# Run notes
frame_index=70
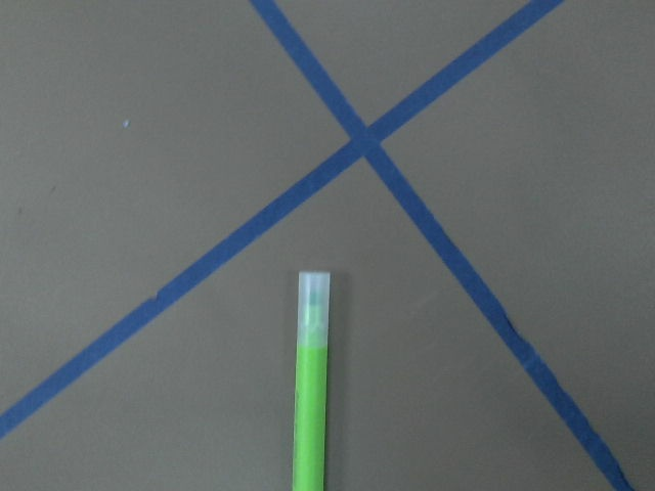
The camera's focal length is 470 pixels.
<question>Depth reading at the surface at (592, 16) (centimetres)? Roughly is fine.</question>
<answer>22</answer>
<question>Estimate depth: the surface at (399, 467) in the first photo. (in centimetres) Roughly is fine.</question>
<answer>24</answer>
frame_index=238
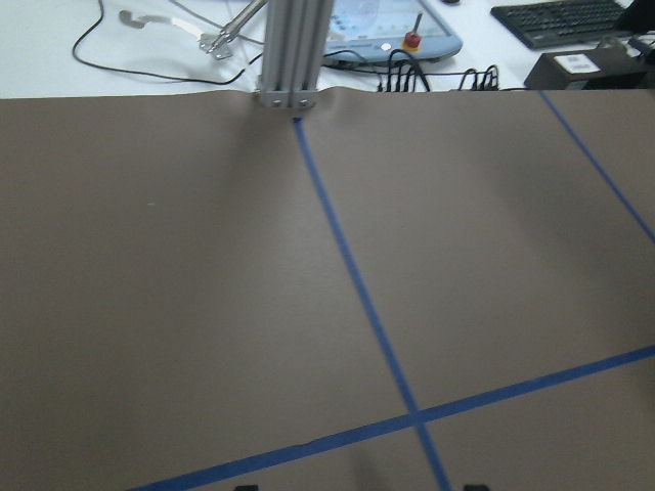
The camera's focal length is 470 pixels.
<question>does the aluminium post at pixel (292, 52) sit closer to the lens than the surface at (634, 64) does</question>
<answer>yes</answer>
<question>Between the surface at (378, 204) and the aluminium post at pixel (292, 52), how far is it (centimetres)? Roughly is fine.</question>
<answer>18</answer>
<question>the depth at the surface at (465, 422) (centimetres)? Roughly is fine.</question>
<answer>40</answer>
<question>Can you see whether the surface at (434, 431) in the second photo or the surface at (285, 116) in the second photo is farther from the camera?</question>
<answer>surface at (285, 116) in the second photo</answer>
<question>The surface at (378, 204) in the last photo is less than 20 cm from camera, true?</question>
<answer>no</answer>
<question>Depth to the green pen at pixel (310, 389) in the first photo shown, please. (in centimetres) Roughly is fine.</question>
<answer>22</answer>
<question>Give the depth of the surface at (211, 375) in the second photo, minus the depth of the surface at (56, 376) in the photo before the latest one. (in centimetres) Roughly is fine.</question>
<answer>13</answer>
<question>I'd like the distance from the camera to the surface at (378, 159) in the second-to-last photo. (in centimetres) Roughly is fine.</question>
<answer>23</answer>
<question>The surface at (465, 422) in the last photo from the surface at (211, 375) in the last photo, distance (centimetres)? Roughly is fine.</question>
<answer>21</answer>
